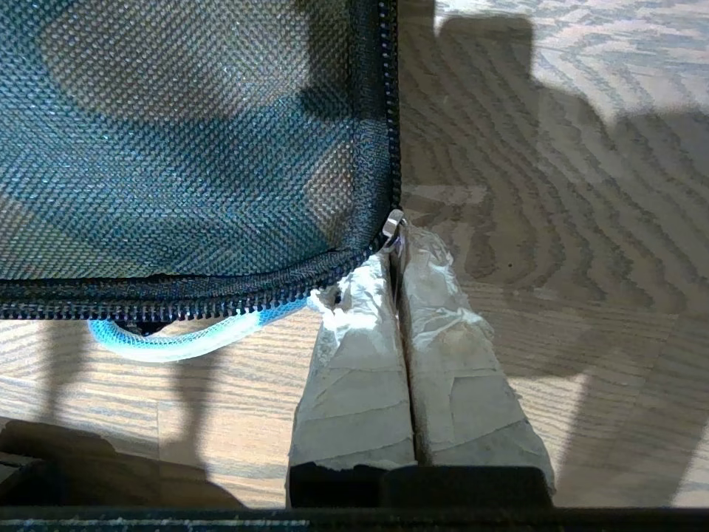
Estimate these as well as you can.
**If I'm looking through this camera, how far away is the point at x=657, y=183? A rough figure will do.**
0.28 m

**If I'm looking through this camera, how far away is the point at x=703, y=131? A rough figure will do.**
0.27 m

**If I'm looking through this camera, how far away is the point at x=706, y=467? A rough figure will do.**
0.36 m

**If I'm looking through this camera, how far away is the point at x=298, y=345? A rough figure will do.**
0.32 m

**If I'm looking through this camera, how far away is the point at x=464, y=74? A rough figure will do.**
0.26 m

**If I'm looking through this camera, how far away is the point at x=528, y=282? A rough figure will do.**
0.30 m

**Checking: how far is the point at x=121, y=472 from my camera right now? A rough figure will do.**
0.38 m

